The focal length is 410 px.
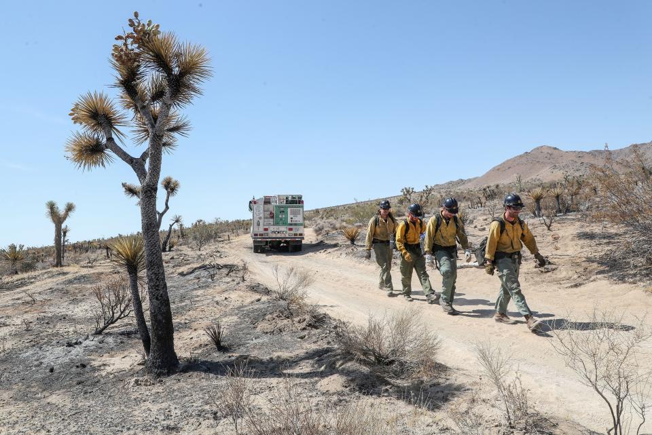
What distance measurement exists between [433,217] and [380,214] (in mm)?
2195

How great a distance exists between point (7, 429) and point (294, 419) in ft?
10.9

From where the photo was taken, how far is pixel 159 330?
5.46 m

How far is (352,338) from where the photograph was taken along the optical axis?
5.27m

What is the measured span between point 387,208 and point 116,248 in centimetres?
595

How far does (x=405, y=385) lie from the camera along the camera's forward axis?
4328 mm

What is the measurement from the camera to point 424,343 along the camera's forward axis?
15.7 feet

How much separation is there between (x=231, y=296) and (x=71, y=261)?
17.7 meters

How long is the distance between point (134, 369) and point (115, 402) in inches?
41.7

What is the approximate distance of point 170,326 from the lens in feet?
18.4

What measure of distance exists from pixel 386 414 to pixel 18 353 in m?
6.68

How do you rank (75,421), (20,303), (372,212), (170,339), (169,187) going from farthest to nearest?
(372,212) > (169,187) > (20,303) > (170,339) > (75,421)

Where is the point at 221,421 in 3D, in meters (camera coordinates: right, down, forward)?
(-0.99, 1.94, 3.89)

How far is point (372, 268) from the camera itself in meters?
13.3

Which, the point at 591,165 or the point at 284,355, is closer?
the point at 284,355

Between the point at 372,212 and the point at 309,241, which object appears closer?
the point at 309,241

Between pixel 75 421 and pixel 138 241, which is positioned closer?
pixel 75 421

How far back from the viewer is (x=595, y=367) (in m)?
2.96

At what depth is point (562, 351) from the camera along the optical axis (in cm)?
495

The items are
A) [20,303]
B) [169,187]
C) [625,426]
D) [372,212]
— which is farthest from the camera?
[372,212]

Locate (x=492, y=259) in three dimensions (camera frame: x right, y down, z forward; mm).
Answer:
(2688, 679, 6613)

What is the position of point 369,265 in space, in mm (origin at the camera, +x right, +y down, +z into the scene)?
(1462, 1609, 13688)

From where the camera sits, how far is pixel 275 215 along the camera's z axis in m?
19.7
